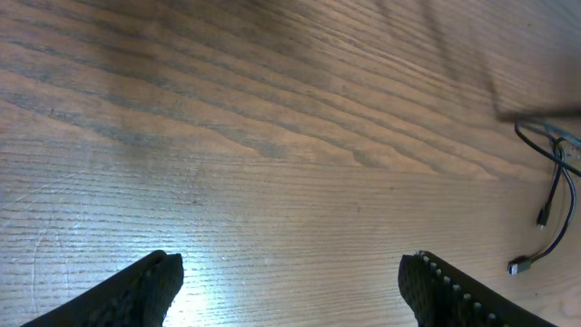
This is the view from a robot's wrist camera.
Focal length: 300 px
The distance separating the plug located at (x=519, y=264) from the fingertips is 41.8cm.
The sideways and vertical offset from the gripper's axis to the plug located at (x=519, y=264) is 29.3cm right and 21.0cm down.
